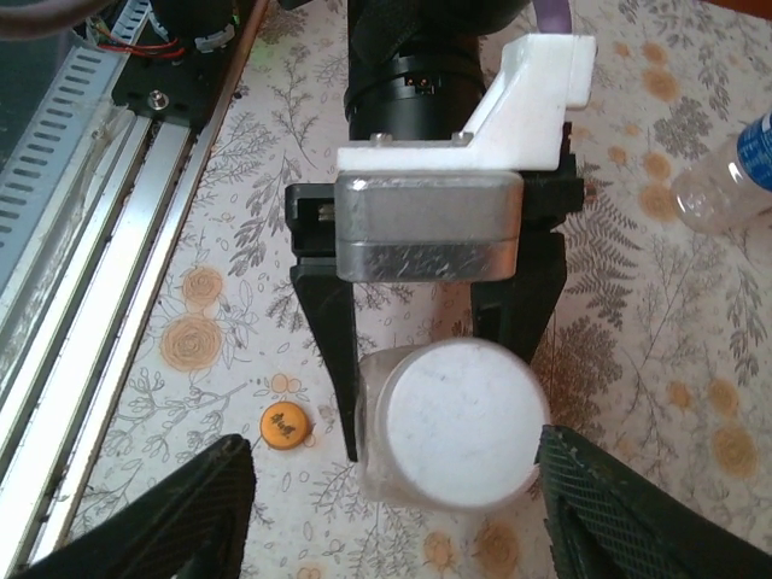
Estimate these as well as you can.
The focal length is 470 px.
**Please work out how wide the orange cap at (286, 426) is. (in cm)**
3.1 cm.

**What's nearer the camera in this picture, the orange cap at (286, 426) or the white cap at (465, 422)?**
The white cap.

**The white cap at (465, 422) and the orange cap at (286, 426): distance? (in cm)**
21.5 cm.

